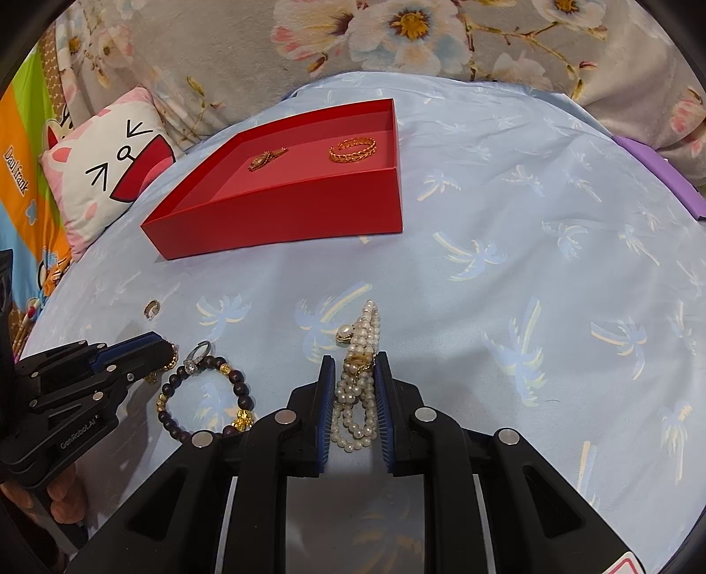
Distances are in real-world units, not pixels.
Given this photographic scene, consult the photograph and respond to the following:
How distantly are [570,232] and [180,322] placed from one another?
30.4cm

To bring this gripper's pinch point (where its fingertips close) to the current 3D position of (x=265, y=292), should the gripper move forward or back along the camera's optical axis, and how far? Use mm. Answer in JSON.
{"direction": "forward", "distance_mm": 45}

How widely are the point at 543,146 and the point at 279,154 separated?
1.188ft

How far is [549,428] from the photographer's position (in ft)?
0.291

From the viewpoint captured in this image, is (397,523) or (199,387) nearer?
(397,523)

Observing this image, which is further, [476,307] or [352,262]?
[352,262]

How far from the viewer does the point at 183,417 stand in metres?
0.125

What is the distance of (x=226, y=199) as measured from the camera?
0.173 meters

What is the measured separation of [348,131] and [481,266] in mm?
295

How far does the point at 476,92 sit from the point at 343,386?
468 millimetres

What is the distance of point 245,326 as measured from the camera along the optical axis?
15.9 centimetres

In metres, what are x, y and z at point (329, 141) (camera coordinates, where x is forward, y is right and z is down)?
(0.338, -0.036, -0.218)

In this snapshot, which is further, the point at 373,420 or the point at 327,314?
the point at 327,314

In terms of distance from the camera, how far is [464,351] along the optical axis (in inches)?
4.82

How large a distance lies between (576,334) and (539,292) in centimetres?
3.4

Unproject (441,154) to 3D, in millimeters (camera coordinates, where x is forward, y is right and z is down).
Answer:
(259, 94, -155)

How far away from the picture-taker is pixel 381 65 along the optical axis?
0.380m

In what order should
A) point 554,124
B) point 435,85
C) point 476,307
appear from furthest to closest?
point 435,85
point 554,124
point 476,307

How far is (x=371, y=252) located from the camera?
179 millimetres

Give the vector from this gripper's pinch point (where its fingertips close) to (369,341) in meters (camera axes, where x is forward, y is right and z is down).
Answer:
(0.003, 0.006, -0.015)

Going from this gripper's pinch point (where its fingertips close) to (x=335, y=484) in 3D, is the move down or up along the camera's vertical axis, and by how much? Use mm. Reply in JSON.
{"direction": "down", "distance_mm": 43}

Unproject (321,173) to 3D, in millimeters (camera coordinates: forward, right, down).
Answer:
(275, -36, -134)

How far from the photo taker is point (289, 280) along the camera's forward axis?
0.177 meters

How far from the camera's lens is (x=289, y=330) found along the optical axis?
0.498ft

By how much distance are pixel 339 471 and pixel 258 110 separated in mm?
667

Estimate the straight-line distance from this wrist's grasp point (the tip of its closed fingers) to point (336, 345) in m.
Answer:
0.019

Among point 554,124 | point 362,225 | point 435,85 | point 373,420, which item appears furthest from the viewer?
point 435,85
